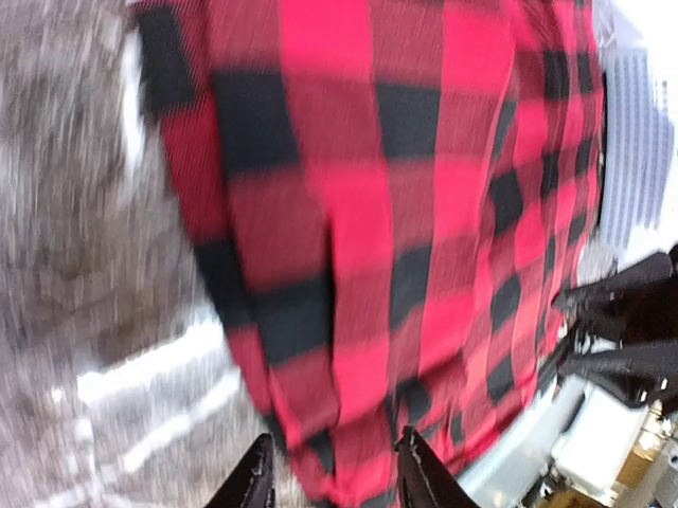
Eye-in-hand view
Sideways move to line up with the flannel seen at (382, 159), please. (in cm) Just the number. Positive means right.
2
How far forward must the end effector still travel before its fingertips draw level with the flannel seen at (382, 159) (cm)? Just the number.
8
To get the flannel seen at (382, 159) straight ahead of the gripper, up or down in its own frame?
up
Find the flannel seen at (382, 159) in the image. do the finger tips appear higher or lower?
lower
